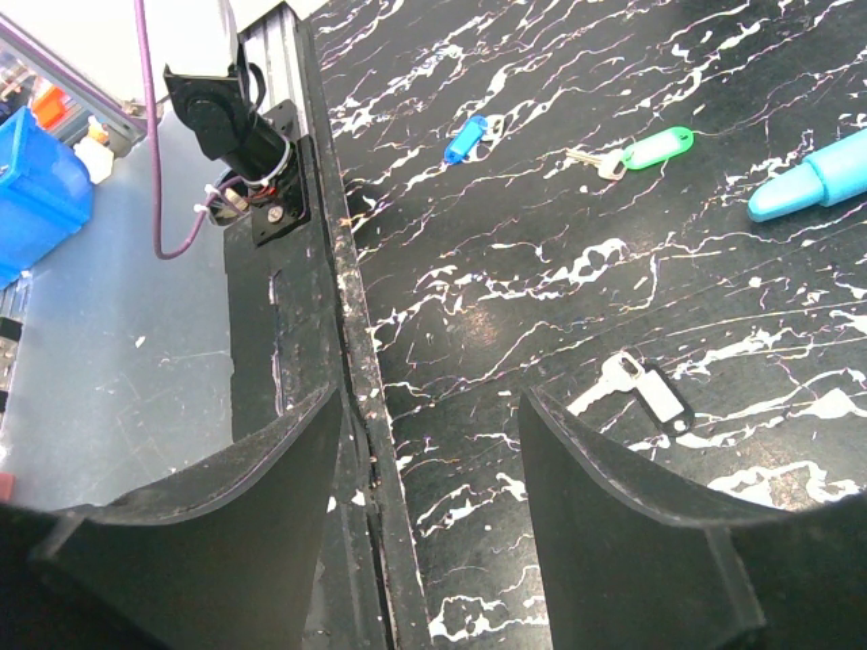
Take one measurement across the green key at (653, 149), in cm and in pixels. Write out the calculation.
Real size ≈ 5.0 cm
Endpoints: (623, 162), (693, 133)
Size in pixels = √((693 − 623)² + (162 − 133)²) = 76 px
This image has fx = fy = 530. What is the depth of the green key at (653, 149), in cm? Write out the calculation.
Distance from the camera = focal length × real size / size in pixels = 530 × 5.0 / 76 = 34.9 cm
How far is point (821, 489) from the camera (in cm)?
26.0
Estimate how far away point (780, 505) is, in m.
0.265
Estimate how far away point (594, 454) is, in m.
0.095
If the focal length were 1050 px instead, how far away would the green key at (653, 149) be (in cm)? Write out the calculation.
Distance from the camera = focal length × real size / size in pixels = 1050 × 5.0 / 76 = 69.1 cm
